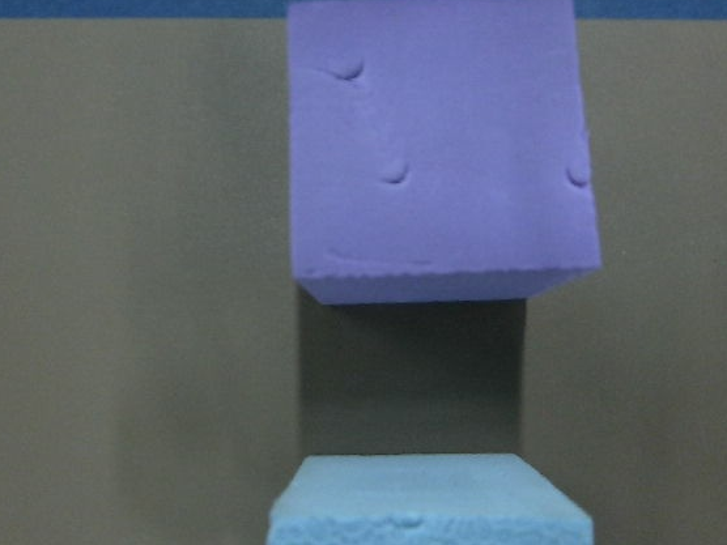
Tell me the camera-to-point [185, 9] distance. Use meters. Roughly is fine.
It's about 0.19 meters away.

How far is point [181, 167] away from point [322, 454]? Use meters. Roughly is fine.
roughly 0.10 meters

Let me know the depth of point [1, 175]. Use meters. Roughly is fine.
It's roughly 0.19 meters from the lens.

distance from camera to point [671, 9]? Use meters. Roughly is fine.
I'd say 0.19 meters.

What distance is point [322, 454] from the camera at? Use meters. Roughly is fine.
Somewhere near 0.17 meters.

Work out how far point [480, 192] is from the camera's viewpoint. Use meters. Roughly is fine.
That's 0.12 meters.

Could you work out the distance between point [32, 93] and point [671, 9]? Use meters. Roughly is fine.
Roughly 0.21 meters.

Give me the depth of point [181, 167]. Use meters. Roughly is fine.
The depth is 0.19 meters.

